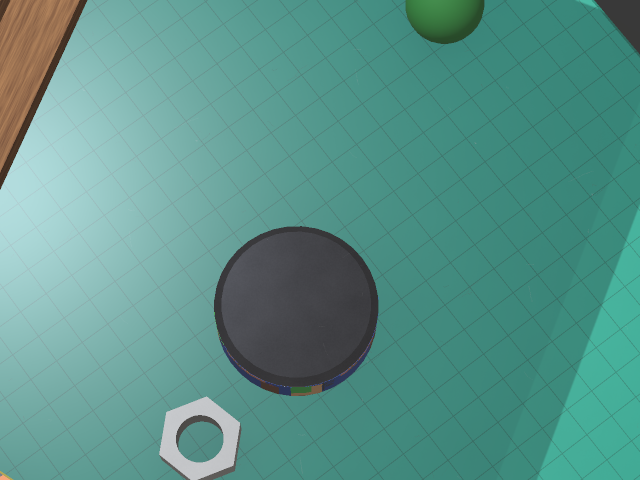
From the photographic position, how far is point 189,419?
1.023 metres

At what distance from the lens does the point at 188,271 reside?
1.058m

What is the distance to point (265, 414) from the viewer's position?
3.409 ft

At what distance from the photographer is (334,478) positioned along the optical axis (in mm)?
1031

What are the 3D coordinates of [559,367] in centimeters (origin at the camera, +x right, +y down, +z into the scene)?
(12.6, 6.7, 104.6)

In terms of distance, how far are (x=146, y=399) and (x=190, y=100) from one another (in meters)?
0.167

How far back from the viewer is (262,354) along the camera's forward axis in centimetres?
101.1

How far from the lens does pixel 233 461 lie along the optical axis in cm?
101.2

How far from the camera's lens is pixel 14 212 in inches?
41.97

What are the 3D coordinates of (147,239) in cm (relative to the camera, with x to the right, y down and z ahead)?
(-9.2, 0.0, 106.3)

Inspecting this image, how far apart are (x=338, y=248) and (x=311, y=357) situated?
0.059 m

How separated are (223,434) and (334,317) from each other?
8.3cm

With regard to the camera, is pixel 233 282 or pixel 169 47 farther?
pixel 169 47

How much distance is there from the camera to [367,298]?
1.019m

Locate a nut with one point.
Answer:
(189,417)

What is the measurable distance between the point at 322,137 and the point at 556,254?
14.1 centimetres
